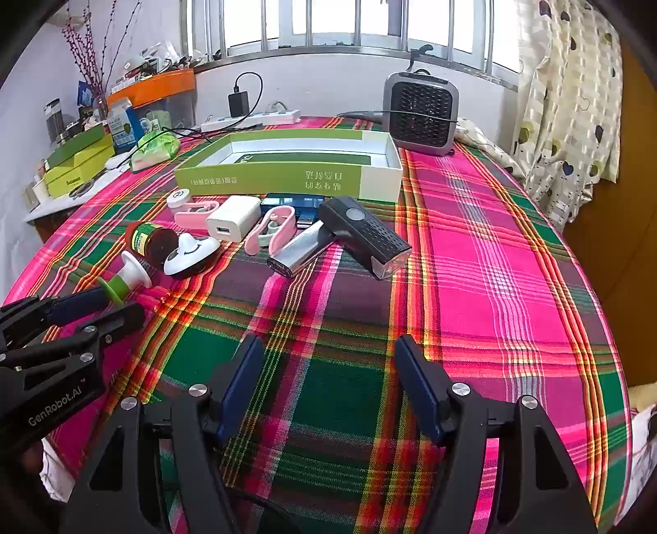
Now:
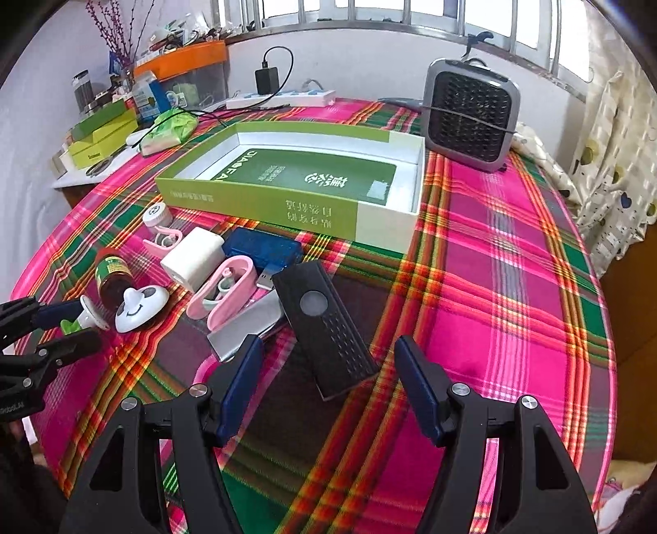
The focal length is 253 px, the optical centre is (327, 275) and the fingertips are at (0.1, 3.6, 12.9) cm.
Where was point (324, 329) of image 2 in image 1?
[368, 225]
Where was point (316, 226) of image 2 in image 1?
[329, 190]
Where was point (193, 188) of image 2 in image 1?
[216, 174]
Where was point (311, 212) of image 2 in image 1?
[326, 178]
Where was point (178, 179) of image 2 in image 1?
[201, 167]
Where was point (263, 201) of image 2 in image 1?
[285, 175]
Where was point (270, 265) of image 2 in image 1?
[303, 213]
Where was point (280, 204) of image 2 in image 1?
[300, 175]
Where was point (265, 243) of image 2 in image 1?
[297, 199]
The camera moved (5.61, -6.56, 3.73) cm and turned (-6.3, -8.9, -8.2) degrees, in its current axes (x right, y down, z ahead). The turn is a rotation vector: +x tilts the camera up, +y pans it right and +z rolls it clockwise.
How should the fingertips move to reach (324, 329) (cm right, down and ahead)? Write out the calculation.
Same point in image 1: (368, 225)
Lens distortion: small
Corrected for the turn = (368, 225) rotated by (6.3, 8.9, 8.2) degrees = (421, 202)
Disparity in y = 202 - 329 = -127 px
Pixels from centre = 202 - 275 = -73 px
Depth = (focal length · move down - pixels from centre · move ahead) / disparity = (253 · (-6.56) - (-73) · 3.73) / (-127) = (-1659.68 - (-272.29)) / (-127) = -1387.39 / (-127) = 10.9 cm
Right of the camera = (x - centre x) · depth / focal length = (324 - 327) · 10.9 / 253 = -0.1 cm
Down from the camera = (y - centre y) · depth / focal length = (329 - 275) · 10.9 / 253 = 2.3 cm
Offset = (right, down, depth) - fingertips = (-0.1, 2.3, 10.9) - (0.1, 3.6, 12.9) = (-0.2, -1.3, -2.0) cm
Between the fingers? maybe
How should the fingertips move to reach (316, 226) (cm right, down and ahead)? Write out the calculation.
Same point in image 1: (329, 190)
Lens distortion: small
Corrected for the turn = (329, 190) rotated by (6.3, 8.9, 8.2) degrees = (385, 160)
Disparity in x = 385 - 316 = 69 px
Pixels from centre = 385 - 327 = 58 px
Depth = (focal length · move right - pixels from centre · move ahead) / disparity = (253 · 5.61 - 58 · 3.73) / 69 = (1419.33 - 216.34) / 69 = 1202.99 / 69 = 17.4 cm
Right of the camera = (x - centre x) · depth / focal length = (316 - 327) · 17.4 / 253 = -0.8 cm
Down from the camera = (y - centre y) · depth / focal length = (226 - 275) · 17.4 / 253 = -3.4 cm
Offset = (right, down, depth) - fingertips = (-0.8, -3.4, 17.4) - (0.1, 3.6, 12.9) = (-0.9, -7.0, 4.5) cm
Between the fingers? no
